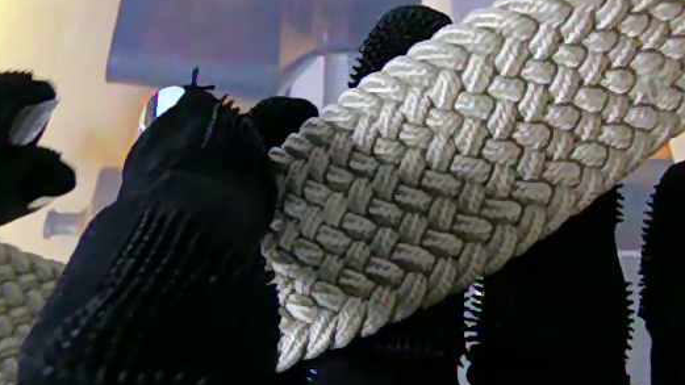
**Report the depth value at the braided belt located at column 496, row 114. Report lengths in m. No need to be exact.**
The camera is 0.10 m from the braided belt located at column 496, row 114.

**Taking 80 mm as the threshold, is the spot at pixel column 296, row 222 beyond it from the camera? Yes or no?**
Yes.

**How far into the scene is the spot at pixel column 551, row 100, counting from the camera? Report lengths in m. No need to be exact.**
The depth is 0.10 m.

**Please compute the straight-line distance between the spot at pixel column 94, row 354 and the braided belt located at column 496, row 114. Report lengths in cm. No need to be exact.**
About 6 cm.

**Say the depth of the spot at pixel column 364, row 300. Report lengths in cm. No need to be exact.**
About 11 cm.

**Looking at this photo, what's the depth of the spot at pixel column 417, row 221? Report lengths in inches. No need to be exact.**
Close to 4 in.

